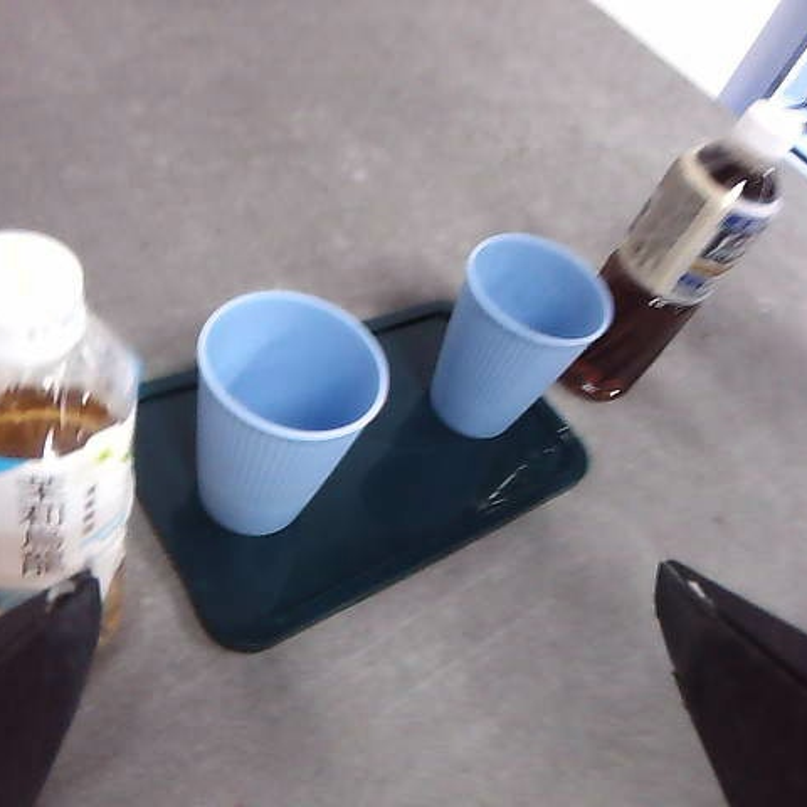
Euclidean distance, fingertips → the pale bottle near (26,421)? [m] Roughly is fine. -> 0.13 m
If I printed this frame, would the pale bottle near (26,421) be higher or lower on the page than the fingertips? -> higher
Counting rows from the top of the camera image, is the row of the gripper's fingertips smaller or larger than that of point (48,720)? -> smaller
